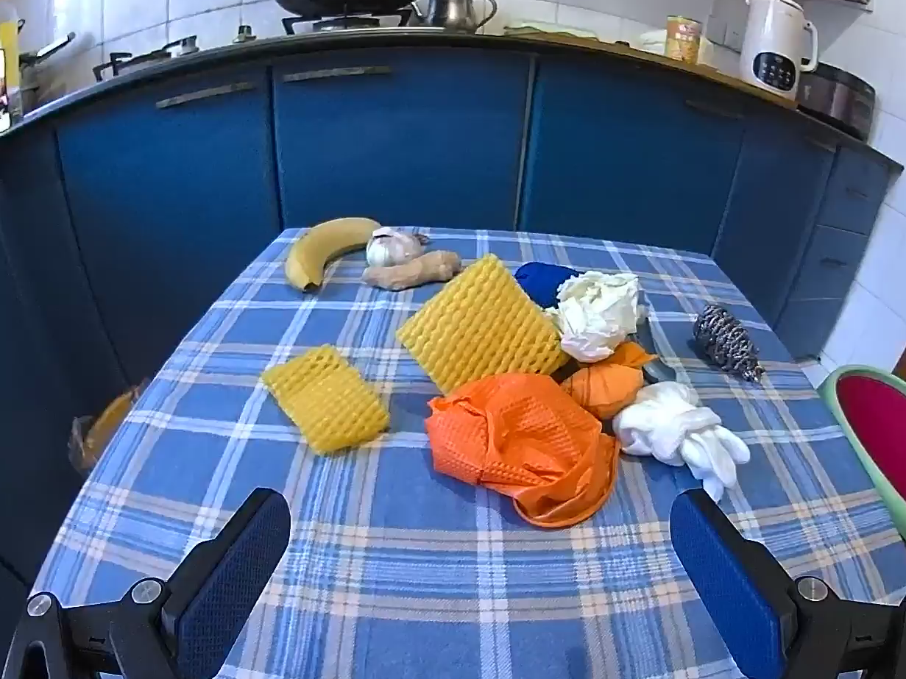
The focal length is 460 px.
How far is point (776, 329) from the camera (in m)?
1.142
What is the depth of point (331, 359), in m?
0.299
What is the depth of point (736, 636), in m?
0.067
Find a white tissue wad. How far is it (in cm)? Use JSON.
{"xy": [595, 314], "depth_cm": 26.4}
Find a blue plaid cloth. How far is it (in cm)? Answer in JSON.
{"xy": [430, 653], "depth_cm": 16.6}
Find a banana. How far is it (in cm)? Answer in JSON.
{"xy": [345, 235], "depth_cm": 44.8}
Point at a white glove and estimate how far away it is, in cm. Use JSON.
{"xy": [664, 424], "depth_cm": 24.5}
